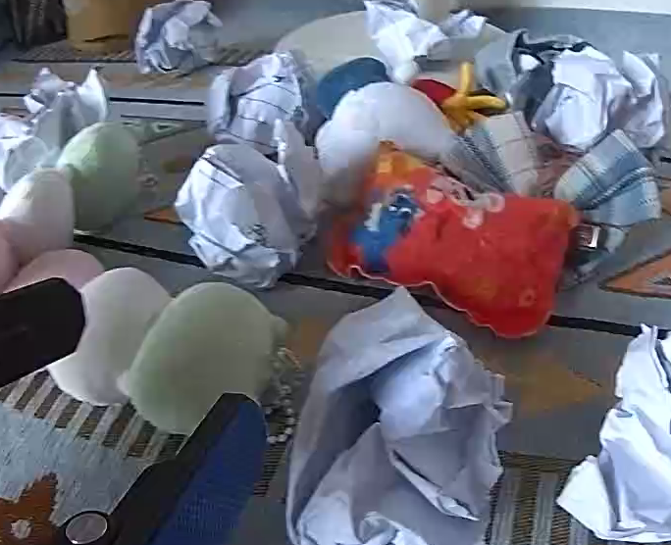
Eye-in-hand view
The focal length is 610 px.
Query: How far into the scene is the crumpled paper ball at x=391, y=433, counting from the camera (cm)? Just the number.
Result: 12.9
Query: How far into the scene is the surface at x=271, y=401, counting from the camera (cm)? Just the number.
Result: 18.4
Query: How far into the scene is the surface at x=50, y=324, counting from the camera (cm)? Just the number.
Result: 12.8
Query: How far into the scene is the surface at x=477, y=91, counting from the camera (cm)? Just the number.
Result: 27.0
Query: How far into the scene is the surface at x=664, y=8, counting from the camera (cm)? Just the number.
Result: 35.6
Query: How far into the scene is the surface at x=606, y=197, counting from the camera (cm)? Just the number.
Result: 20.6
